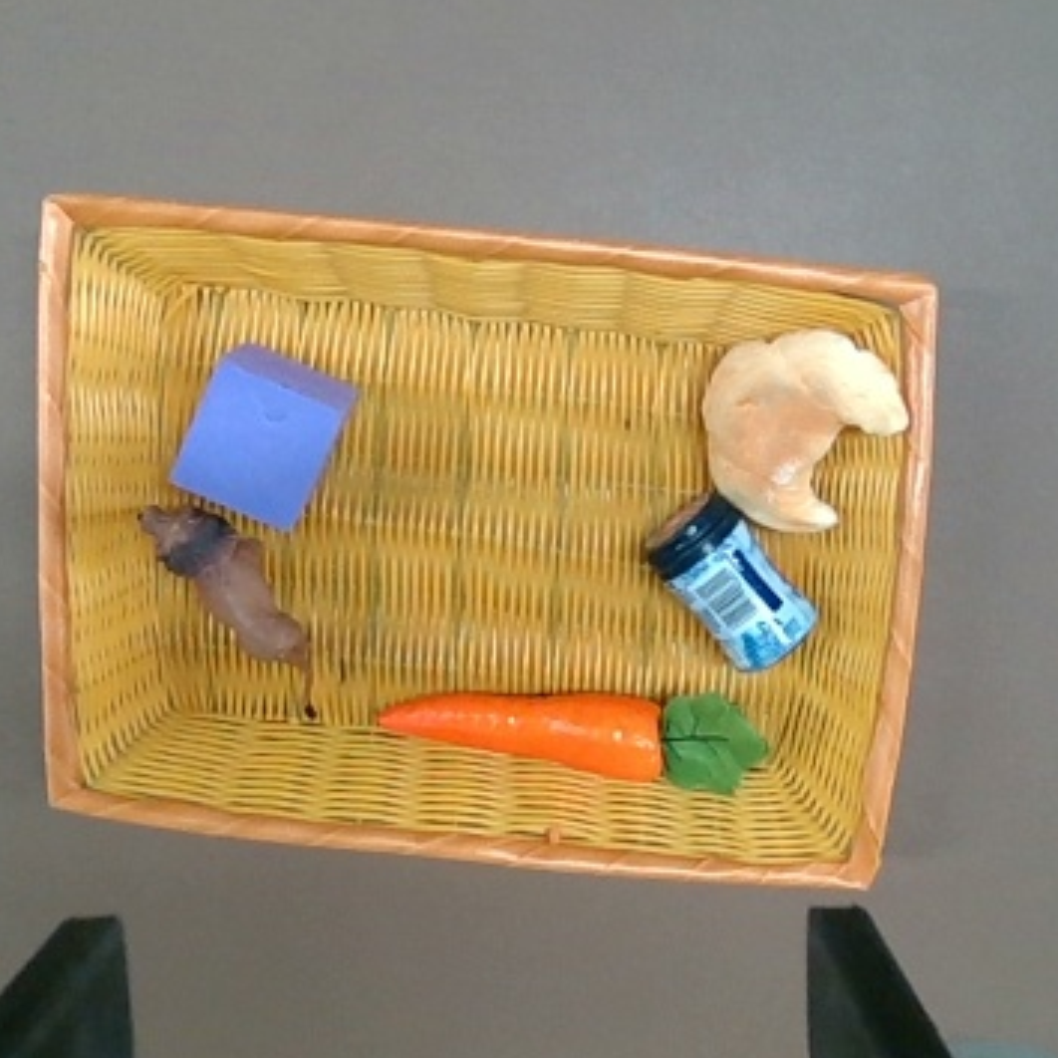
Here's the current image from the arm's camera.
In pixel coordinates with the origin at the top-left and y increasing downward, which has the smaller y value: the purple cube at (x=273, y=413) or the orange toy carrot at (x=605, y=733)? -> The purple cube
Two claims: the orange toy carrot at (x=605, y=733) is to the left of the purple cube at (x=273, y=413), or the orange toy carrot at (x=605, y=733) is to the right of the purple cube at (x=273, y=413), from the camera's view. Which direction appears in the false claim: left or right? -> Left
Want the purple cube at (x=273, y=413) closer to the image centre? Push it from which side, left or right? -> Left
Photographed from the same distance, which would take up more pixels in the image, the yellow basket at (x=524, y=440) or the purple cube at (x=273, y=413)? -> The yellow basket
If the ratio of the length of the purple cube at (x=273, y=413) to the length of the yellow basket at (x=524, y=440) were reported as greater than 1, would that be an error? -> Yes
